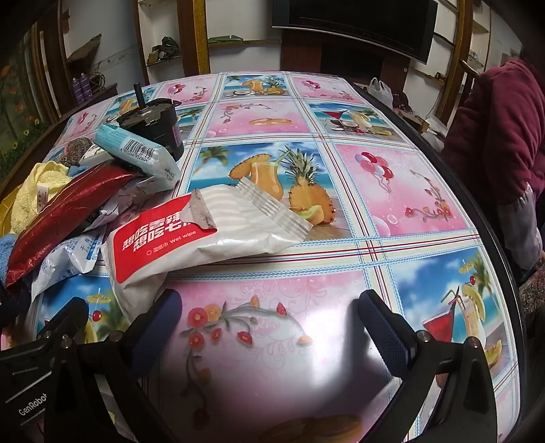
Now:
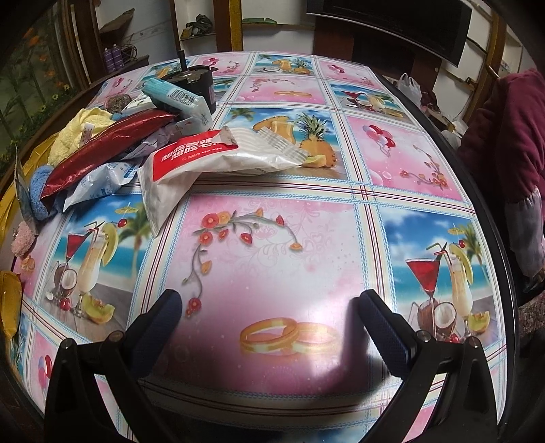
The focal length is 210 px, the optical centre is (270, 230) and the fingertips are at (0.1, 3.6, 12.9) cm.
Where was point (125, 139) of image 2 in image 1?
[80, 211]
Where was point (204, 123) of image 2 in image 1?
[170, 179]
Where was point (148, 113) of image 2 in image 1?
[104, 169]
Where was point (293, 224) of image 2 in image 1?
[297, 312]
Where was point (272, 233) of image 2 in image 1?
[274, 327]
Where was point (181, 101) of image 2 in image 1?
[137, 156]
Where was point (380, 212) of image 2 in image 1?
[392, 272]
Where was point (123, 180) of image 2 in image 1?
[86, 264]
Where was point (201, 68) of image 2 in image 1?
[163, 102]
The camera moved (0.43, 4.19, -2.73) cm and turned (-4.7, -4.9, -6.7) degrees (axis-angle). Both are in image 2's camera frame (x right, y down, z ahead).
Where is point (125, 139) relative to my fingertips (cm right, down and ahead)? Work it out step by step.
Match in image 1: (80, 211)
Lens distortion: too large to triangulate
Depth by eye ~ 13.6 cm
Right of the camera ~ -12.4 cm
Down from the camera ~ -7.8 cm
Offset = (right, down, depth) - fingertips = (-12.4, -7.8, 13.6) - (0.1, 3.6, 12.9) = (-12.5, -11.4, 0.7) cm
Would the fingertips close on that exact spot? no
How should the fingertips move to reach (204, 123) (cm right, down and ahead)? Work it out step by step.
Match in image 1: (170, 179)
Lens distortion: too large to triangulate
Depth by eye ~ 17.2 cm
Right of the camera ~ -6.2 cm
Down from the camera ~ -10.0 cm
Offset = (right, down, depth) - fingertips = (-6.2, -10.0, 17.2) - (0.1, 3.6, 12.9) = (-6.3, -13.6, 4.3) cm
Would the fingertips close on that exact spot? no
